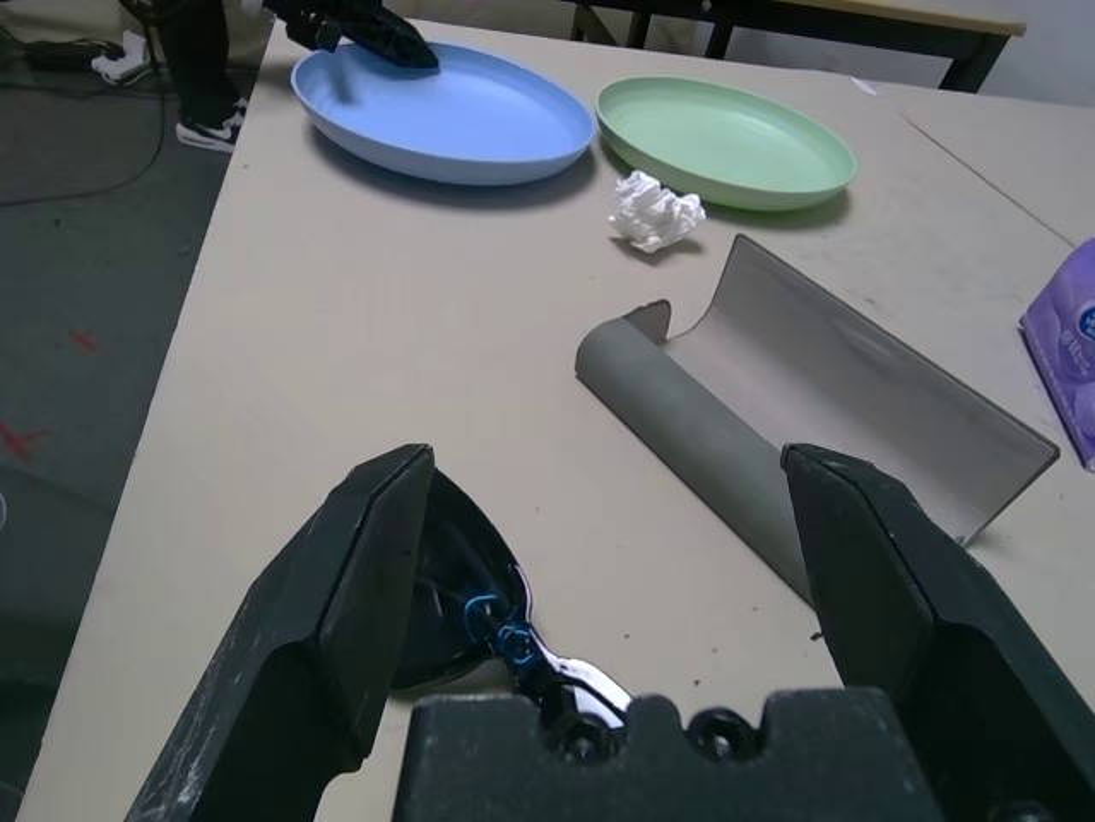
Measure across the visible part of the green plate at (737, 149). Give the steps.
True size ≈ 18.1 cm
Endpoints: (597, 107), (848, 182)
Apparent size = √((848 − 597)² + (182 − 107)²) = 262 px
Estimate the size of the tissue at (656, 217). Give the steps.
True size ≈ 4.7 cm
Endpoints: (615, 199), (690, 232)
Apparent size = √((690 − 615)² + (232 − 199)²) = 82 px
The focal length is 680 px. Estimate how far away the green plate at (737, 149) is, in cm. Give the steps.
Depth = focal length × true size / apparent size = 680 × 18.1 / 262 = 47.0 cm
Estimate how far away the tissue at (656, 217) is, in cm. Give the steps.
Depth = focal length × true size / apparent size = 680 × 4.7 / 82 = 39.0 cm
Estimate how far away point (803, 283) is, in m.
0.286
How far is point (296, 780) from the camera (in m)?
0.079
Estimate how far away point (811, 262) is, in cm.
40.6
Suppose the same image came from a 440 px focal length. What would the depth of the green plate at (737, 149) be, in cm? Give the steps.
Depth = focal length × true size / apparent size = 440 × 18.1 / 262 = 30.4 cm
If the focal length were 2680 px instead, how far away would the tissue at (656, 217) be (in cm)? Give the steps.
Depth = focal length × true size / apparent size = 2680 × 4.7 / 82 = 153.6 cm
